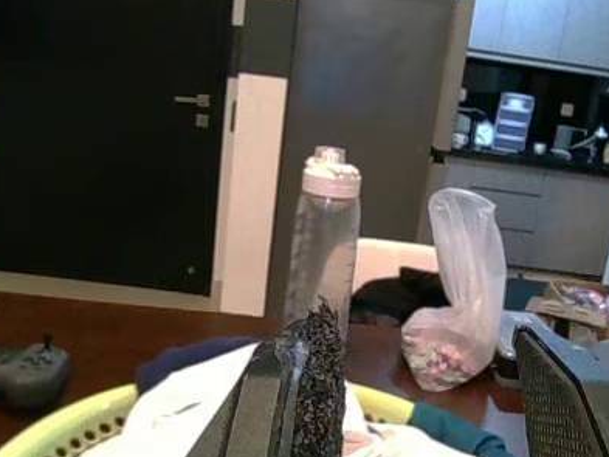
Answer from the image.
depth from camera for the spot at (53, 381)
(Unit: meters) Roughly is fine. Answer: 0.60 meters.
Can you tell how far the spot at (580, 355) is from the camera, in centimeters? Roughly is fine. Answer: 9 centimeters.
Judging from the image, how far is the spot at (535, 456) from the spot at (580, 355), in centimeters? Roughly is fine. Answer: 2 centimeters.
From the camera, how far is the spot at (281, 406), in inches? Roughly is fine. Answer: 3 inches.
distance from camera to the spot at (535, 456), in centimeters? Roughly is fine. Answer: 10 centimeters.
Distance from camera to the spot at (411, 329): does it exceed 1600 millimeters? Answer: Nope.
